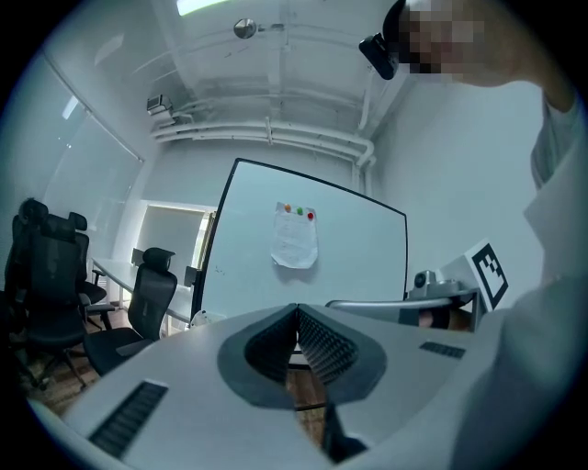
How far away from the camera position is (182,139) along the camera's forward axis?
173.3 cm

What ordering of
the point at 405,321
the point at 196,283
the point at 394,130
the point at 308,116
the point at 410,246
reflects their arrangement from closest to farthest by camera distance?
the point at 405,321 → the point at 196,283 → the point at 410,246 → the point at 394,130 → the point at 308,116

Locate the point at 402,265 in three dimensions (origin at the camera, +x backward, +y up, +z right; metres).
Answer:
(-0.794, -0.205, 0.736)

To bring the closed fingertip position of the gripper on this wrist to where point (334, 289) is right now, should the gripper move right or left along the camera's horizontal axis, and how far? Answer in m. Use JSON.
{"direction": "right", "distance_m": 0.188}

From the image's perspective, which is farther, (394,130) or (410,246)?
(394,130)

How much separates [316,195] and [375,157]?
5.174 ft

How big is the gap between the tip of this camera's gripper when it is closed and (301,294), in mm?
528

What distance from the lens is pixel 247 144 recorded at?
5.839ft

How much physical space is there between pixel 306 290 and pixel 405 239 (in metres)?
0.82

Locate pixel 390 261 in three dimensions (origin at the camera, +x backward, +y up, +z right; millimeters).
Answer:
(-764, -160, 598)

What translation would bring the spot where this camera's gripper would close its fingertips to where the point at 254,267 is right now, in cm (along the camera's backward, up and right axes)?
(-45.2, -8.1, -17.9)

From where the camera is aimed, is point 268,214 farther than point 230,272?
Yes

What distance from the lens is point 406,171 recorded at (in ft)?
4.22

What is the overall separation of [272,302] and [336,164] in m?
1.96

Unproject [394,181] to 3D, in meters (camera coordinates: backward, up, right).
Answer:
(-1.485, 0.700, 1.279)

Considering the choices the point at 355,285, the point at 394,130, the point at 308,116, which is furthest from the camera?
the point at 308,116

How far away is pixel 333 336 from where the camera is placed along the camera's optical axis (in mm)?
67

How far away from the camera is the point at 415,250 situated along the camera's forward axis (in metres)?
1.09

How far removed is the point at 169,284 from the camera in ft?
2.44

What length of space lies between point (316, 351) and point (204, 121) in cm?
244.9

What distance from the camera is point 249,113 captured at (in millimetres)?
1763

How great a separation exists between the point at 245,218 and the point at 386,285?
2.861ft

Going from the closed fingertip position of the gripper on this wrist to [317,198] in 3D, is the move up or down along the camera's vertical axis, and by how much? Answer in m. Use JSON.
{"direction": "up", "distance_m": 0.246}

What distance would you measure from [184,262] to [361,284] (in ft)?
6.62

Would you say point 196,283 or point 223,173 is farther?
point 223,173

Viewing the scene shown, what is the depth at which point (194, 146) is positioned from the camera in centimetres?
171.5

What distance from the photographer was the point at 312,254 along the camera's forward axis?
0.62 metres
